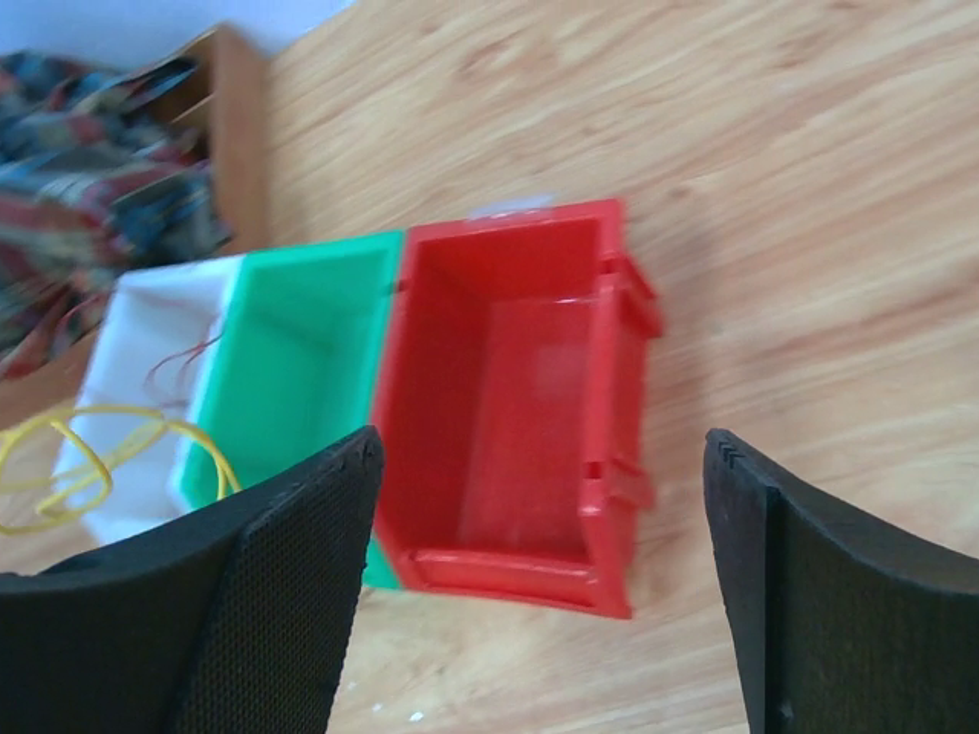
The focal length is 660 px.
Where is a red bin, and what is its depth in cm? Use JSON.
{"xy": [525, 328], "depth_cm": 38.4}
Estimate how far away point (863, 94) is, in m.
0.348
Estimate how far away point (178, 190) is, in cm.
43.9
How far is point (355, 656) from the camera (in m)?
0.365
